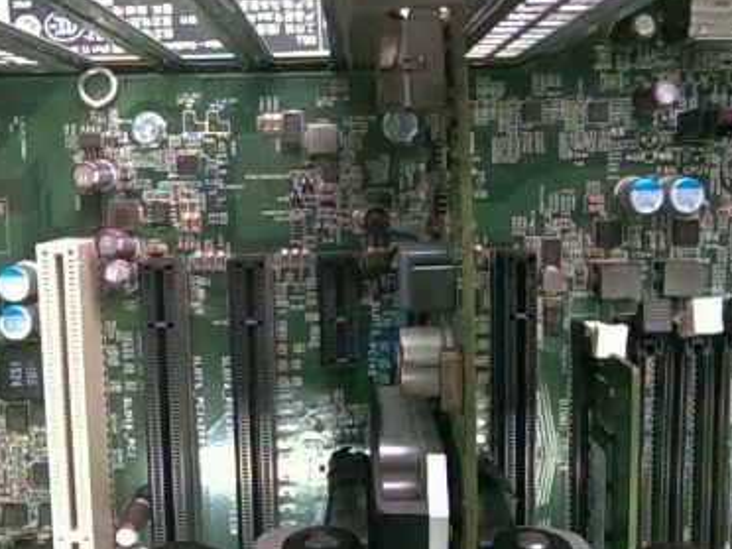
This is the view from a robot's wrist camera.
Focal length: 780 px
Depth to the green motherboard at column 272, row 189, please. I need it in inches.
about 7.1 inches
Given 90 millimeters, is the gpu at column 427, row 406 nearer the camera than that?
nope
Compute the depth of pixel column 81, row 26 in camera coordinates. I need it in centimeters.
about 13.0 centimeters
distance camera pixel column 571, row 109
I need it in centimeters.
about 18.0 centimeters
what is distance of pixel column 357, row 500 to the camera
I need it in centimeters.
about 12.9 centimeters
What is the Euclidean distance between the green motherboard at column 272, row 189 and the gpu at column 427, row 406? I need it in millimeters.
about 68 millimeters
